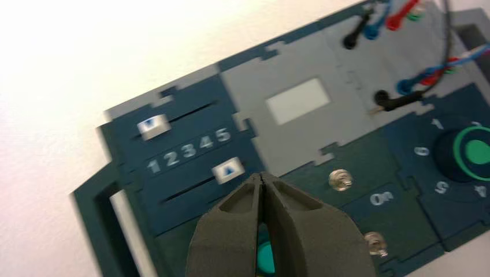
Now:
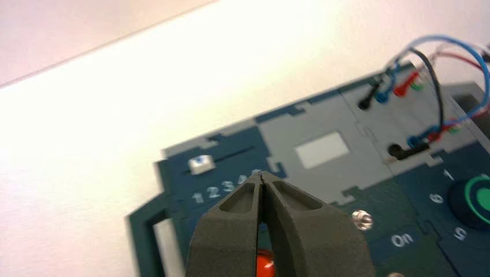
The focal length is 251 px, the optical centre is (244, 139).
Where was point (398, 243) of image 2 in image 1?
[377, 202]
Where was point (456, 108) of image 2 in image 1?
[456, 43]
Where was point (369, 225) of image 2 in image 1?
[348, 185]
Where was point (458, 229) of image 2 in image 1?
[440, 184]
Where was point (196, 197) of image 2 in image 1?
[152, 166]
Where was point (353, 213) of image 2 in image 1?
[331, 173]
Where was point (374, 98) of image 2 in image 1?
[362, 34]
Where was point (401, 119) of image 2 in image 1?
[392, 60]
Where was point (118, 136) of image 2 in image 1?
[60, 91]
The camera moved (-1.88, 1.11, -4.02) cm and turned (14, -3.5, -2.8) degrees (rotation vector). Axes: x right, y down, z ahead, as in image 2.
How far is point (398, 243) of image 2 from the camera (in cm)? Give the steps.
Same point in image 1: (377, 202)
Lens distortion: small
Corrected for the turn = (377, 202) rotated by (-14, 3.5, 2.8) degrees = (408, 285)
Shift in y = 285 − 243 = 42 px
Pixels from centre = 285 − 139 = 146 px
Depth = (focal length × move down − pixels from centre × move ahead) / shift = (251 × 1.11 − 146 × (-4.02)) / 42 = (278.61 − (-586.92)) / 42 = 865.53 / 42 = 20.6 cm
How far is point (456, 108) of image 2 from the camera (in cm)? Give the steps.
Same point in image 1: (456, 43)
Lens distortion: small
Corrected for the turn = (456, 43) rotated by (-14, 3.5, 2.8) degrees = (473, 116)
Shift in x = 473 − 456 = 17 px
Pixels from centre = 473 − 244 = 229 px
Depth = (focal length × move right − pixels from centre × move ahead) / shift = (251 × (-1.88) − 229 × (-4.02)) / 17 = (-471.88 − (-920.58)) / 17 = 448.7 / 17 = 26.4 cm
